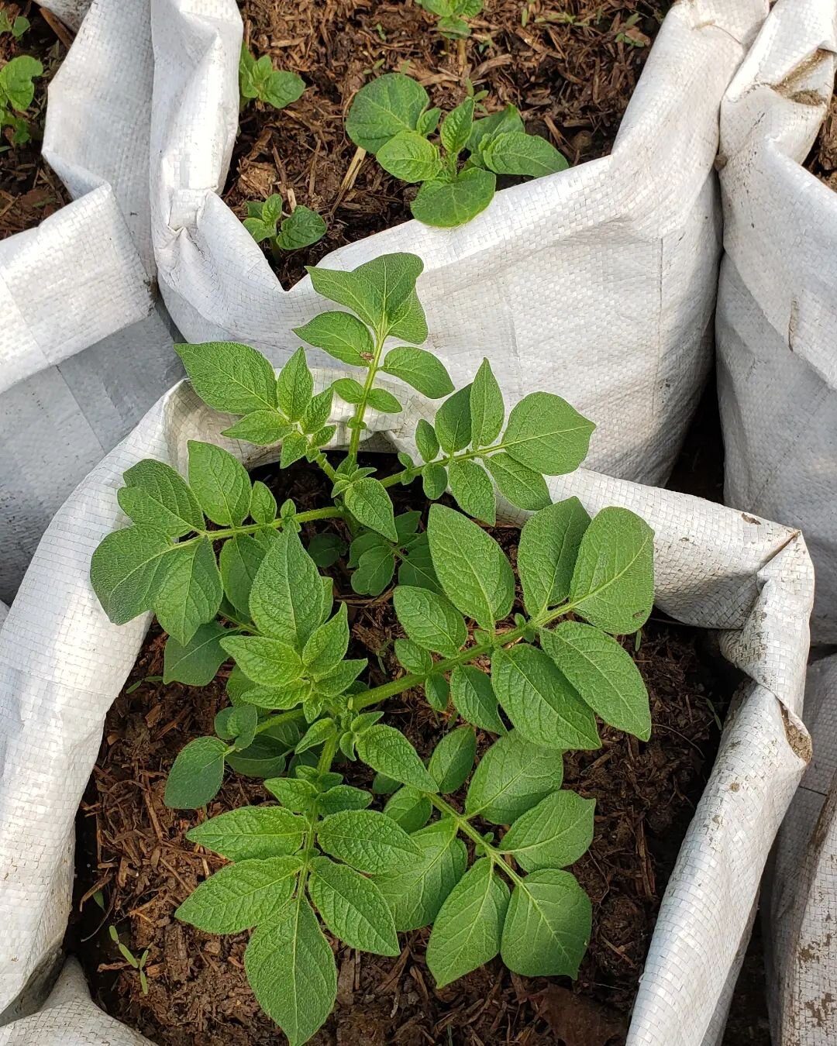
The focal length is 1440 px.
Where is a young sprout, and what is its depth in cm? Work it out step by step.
Pixel: (445, 148)
Edges: (349, 114), (564, 169)
Apparent size = √((564 − 349)² + (169 − 114)²) = 222 px
Physical size ≈ 12.7 cm
Distance = focal length × physical size ÷ apparent size = 1440 × 12.7 ÷ 222 = 82.4 cm
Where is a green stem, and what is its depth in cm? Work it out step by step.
Pixel: (454, 660)
Edges: (352, 706), (571, 606)
Apparent size = √((571 − 352)² + (706 − 606)²) = 241 px
Physical size ≈ 12.3 cm
Distance = focal length × physical size ÷ apparent size = 1440 × 12.3 ÷ 241 = 73.5 cm
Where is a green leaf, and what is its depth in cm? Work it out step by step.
Pixel: (468, 925)
Edges: (441, 986), (490, 863)
Apparent size = √((490 − 441)² + (986 − 863)²) = 132 px
Physical size ≈ 6.5 cm
Distance = focal length × physical size ÷ apparent size = 1440 × 6.5 ÷ 132 = 70.9 cm
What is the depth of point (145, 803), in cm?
82.0
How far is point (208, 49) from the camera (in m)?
0.828
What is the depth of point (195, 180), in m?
0.837
